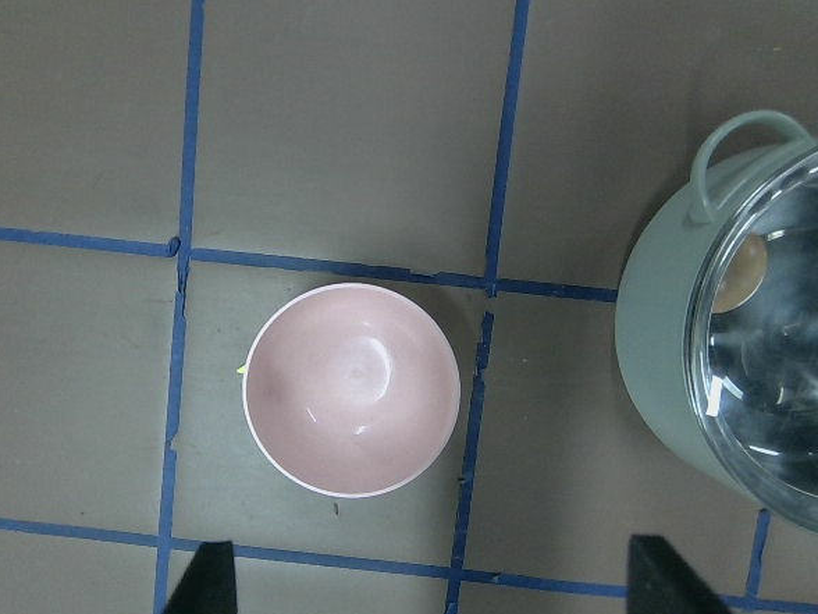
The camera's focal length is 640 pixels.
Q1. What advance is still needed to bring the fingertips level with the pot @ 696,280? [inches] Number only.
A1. 8.7

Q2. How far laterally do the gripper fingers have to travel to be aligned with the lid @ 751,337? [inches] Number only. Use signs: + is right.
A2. +10.0

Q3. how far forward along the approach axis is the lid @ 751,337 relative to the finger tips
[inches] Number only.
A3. 11.8

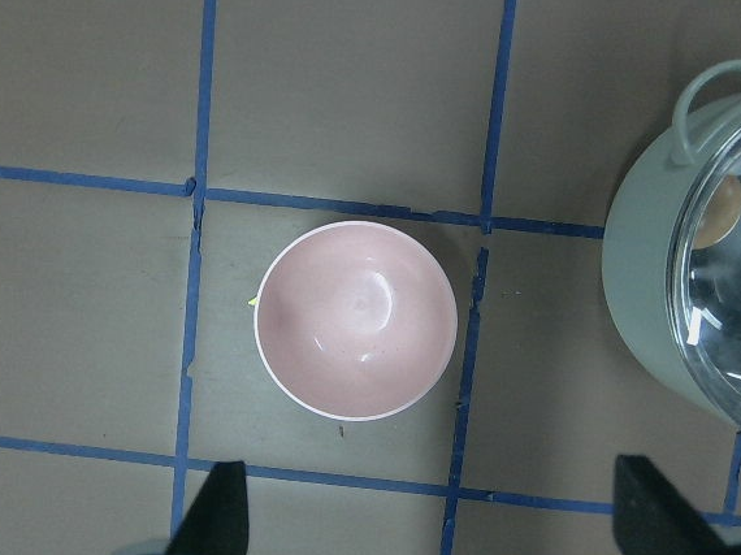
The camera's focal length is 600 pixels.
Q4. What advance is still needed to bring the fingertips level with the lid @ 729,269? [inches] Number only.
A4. 11.8

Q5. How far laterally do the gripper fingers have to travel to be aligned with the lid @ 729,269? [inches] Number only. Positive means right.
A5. +10.0

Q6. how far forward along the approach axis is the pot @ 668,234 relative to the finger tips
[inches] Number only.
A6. 8.8

